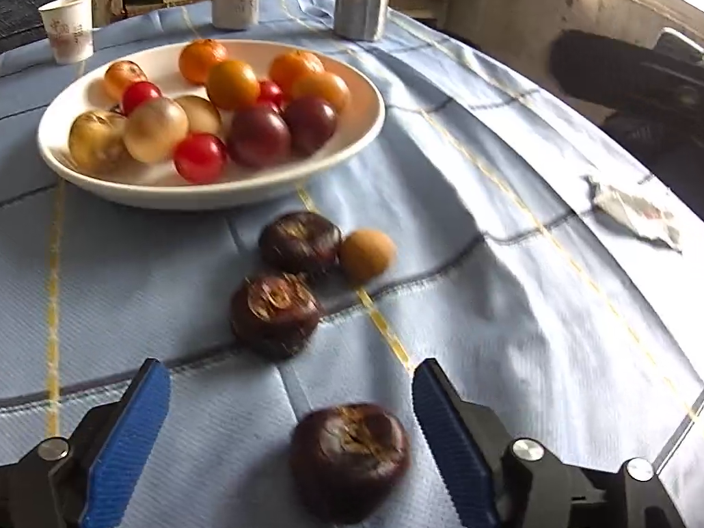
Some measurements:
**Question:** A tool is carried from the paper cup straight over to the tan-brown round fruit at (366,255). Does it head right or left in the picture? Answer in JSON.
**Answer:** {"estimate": "right"}

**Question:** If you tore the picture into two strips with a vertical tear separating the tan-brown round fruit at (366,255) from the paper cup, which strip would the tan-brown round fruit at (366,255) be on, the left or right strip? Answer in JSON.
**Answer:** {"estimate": "right"}

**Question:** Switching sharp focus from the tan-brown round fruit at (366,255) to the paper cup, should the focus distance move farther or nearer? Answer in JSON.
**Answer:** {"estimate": "farther"}

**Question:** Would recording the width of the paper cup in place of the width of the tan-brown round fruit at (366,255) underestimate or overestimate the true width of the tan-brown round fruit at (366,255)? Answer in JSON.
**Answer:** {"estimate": "overestimate"}

